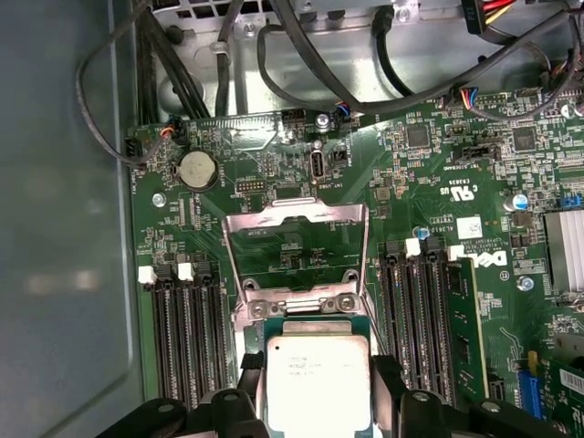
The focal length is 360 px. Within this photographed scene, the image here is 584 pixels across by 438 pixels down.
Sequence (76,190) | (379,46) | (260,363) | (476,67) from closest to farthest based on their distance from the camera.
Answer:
(260,363), (76,190), (476,67), (379,46)

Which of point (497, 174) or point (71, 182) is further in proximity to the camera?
point (497, 174)

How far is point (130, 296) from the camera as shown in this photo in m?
0.19

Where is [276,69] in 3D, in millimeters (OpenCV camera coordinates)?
(-10, -94, 218)

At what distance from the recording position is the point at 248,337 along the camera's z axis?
194 mm

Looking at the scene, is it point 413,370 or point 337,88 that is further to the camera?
point 413,370

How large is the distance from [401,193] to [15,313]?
0.18 metres

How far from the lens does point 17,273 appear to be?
12.0cm

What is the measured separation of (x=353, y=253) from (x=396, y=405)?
97 millimetres

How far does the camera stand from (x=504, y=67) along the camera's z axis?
21.2 centimetres

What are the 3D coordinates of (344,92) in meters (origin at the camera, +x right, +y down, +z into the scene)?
(0.025, -0.062, 0.170)

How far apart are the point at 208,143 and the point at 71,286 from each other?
9.9 cm

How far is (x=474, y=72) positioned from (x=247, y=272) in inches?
6.31

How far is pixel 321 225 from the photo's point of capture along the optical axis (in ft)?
0.65

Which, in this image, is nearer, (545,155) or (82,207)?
(82,207)

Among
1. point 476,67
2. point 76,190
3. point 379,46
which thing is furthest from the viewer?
point 379,46

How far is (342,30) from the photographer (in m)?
0.22

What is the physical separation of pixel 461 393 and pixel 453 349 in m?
0.02

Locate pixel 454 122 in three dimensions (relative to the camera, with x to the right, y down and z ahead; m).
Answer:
(0.090, -0.056, 0.199)

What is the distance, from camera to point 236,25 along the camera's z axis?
21.6cm

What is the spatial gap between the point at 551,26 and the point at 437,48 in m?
0.06

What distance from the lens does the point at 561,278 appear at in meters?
0.18

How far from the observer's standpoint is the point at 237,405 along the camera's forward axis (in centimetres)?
9.8
